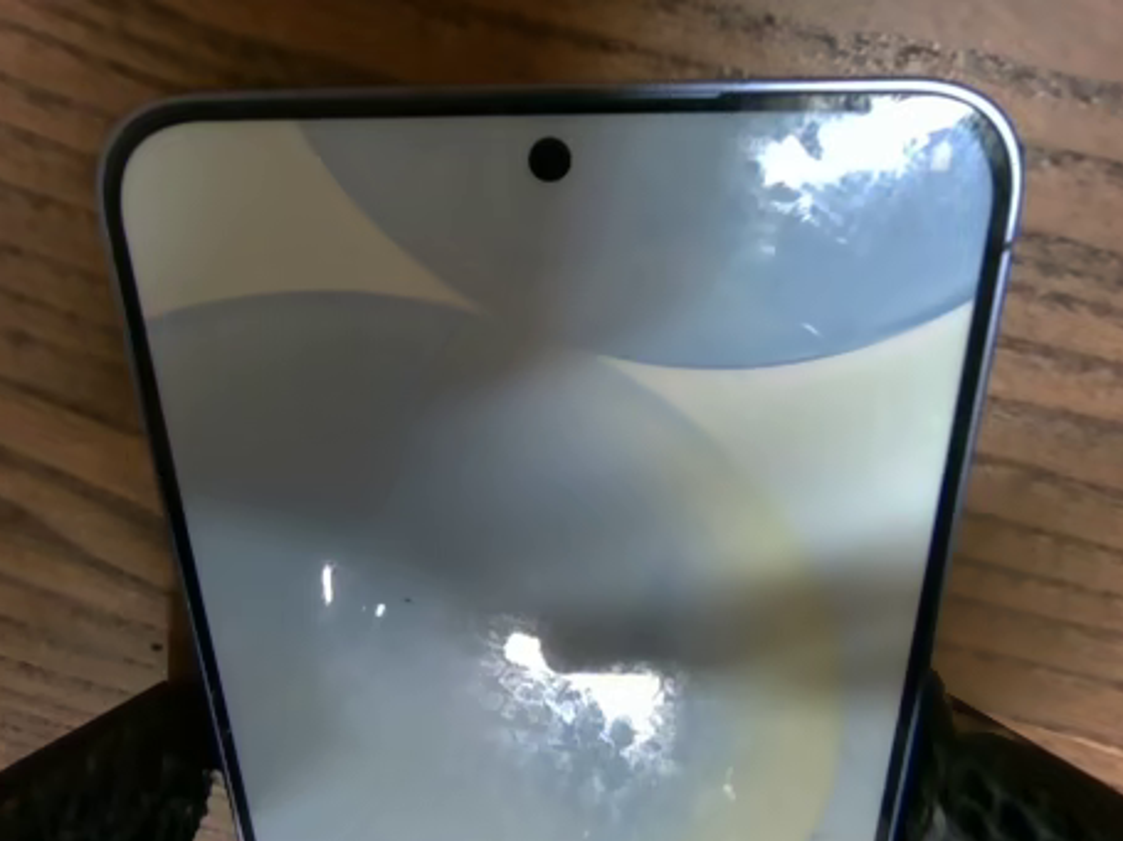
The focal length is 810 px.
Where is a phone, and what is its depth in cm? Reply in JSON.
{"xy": [561, 331], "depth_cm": 6.9}
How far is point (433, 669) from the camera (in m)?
0.08
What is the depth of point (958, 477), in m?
0.07
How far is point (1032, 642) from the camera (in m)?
0.09
